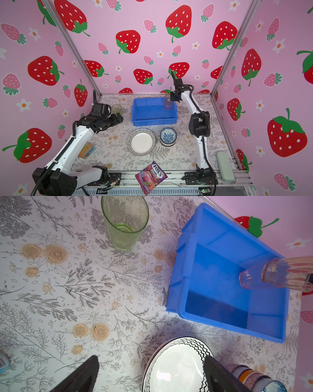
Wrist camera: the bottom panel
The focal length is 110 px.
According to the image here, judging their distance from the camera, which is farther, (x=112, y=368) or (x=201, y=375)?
(x=201, y=375)

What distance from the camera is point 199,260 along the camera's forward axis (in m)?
0.349

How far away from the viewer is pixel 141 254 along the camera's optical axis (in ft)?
0.968

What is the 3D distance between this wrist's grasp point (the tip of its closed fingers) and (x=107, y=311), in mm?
200

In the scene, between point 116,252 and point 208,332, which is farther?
point 208,332

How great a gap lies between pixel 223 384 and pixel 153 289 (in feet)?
0.798

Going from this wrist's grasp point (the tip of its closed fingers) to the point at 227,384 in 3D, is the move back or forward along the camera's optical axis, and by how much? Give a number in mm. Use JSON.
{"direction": "back", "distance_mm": 24}

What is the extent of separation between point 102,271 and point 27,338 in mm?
189

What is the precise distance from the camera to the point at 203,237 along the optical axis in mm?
321

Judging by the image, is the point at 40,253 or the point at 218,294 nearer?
the point at 40,253

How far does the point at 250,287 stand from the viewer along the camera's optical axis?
1.240 ft

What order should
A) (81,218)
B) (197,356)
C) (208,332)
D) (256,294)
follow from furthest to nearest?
(256,294)
(208,332)
(197,356)
(81,218)

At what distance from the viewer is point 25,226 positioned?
221mm

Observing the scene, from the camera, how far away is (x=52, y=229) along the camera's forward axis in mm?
235

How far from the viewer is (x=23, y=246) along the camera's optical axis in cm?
21.8

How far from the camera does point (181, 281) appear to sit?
23.5cm

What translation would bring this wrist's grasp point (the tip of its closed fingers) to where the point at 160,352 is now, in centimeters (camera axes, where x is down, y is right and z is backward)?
(6.6, 1.9, -16.1)

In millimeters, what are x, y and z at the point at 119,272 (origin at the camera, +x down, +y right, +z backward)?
(-60, -84, -275)

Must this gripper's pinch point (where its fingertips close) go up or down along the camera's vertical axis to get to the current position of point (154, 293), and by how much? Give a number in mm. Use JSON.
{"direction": "up", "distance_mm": 65}

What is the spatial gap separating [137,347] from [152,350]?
0.040m

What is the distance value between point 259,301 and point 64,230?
61.1cm

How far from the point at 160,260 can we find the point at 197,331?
23.0 cm

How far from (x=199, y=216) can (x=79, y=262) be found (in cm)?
28.3

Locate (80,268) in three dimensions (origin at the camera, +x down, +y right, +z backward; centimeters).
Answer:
(-6.4, -16.3, -24.9)

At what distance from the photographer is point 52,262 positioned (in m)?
0.233

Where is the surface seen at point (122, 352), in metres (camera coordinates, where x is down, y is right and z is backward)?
(0.123, -0.073, -0.269)

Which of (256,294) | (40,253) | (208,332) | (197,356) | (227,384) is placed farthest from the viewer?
(256,294)
